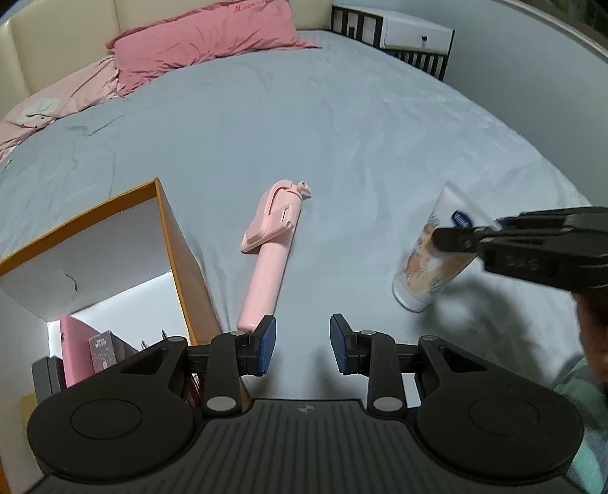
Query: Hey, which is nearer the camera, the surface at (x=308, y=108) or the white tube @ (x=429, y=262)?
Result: the white tube @ (x=429, y=262)
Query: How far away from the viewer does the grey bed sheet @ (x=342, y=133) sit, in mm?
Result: 427 mm
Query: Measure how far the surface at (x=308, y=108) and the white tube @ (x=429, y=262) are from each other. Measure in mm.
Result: 398 mm
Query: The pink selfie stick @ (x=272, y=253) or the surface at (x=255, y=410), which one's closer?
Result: the surface at (x=255, y=410)
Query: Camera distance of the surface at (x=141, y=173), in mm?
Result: 372 mm
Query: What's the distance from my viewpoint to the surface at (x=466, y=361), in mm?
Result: 74 mm
